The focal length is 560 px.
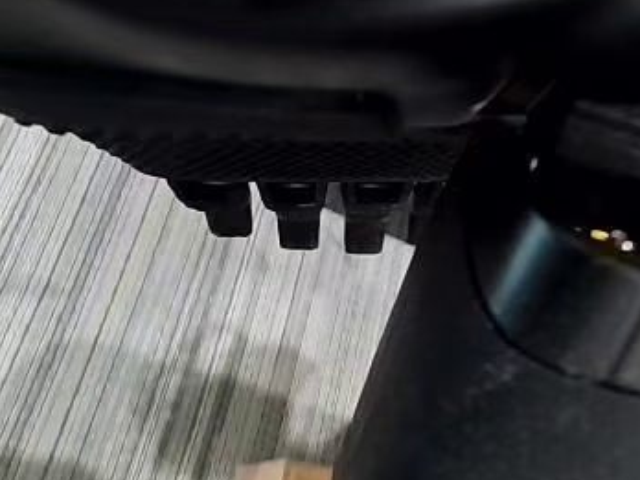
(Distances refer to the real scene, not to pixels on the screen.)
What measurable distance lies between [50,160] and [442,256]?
599 mm

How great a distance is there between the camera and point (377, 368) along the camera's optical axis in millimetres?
70

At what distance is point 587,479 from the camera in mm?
58

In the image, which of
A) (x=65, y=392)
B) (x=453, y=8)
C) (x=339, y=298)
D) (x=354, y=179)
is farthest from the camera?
(x=339, y=298)

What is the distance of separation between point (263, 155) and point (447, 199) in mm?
33

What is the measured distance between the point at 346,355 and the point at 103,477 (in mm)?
261

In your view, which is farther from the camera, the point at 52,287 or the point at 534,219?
the point at 52,287

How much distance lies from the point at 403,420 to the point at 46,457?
1.717ft

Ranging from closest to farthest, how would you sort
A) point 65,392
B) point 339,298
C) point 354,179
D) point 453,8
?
point 453,8 → point 354,179 → point 65,392 → point 339,298

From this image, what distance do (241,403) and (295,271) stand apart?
0.15m

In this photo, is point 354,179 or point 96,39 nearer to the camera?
point 96,39

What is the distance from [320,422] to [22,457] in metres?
0.27

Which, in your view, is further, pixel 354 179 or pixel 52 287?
pixel 52 287

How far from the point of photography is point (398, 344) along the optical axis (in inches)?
2.59

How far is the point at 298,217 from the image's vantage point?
154 millimetres

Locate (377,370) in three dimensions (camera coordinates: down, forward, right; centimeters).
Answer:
(1.7, 6.9, 0.8)

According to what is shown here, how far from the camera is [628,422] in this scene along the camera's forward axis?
55 millimetres

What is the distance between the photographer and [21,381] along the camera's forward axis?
0.51 m

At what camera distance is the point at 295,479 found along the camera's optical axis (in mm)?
406

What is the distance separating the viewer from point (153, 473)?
506 mm

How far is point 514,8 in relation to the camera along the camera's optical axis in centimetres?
4.4

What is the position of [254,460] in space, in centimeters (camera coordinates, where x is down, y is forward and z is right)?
(21.7, 53.2, -6.3)

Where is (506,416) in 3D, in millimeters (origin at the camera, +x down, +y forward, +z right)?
(19, 57, 20)
